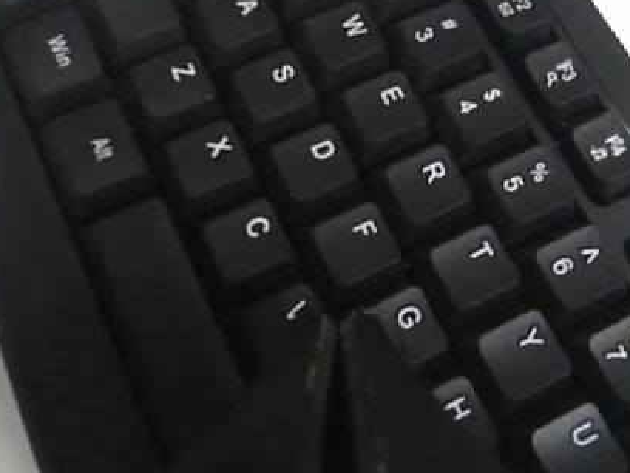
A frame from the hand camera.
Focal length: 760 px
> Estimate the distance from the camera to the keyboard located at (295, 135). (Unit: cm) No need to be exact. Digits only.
16
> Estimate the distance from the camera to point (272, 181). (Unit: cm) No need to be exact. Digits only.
15
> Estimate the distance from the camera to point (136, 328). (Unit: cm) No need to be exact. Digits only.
14
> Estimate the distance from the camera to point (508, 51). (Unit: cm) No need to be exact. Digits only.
17
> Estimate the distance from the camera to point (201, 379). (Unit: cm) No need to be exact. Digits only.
14
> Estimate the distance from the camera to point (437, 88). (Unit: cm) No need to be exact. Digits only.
16
